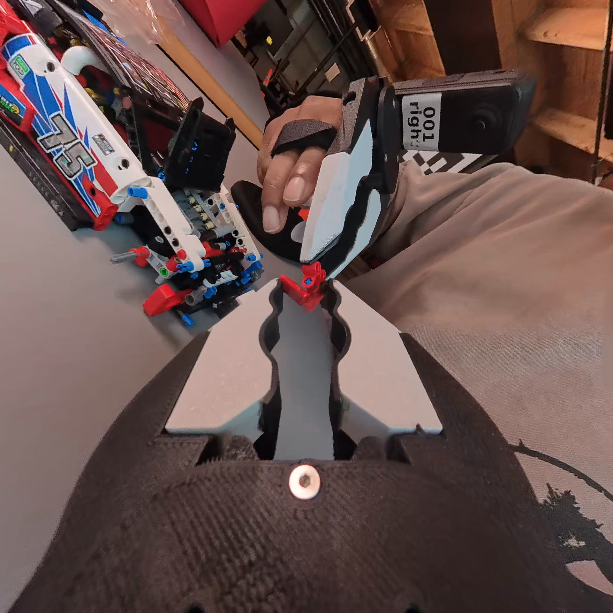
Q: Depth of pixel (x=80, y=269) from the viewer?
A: ~0.140 metres
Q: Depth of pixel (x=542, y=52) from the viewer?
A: ~3.120 metres
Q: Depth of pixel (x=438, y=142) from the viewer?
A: ~0.197 metres
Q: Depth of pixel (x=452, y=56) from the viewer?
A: ~3.473 metres
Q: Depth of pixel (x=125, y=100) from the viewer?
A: ~0.143 metres
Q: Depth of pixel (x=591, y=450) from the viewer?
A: ~0.180 metres
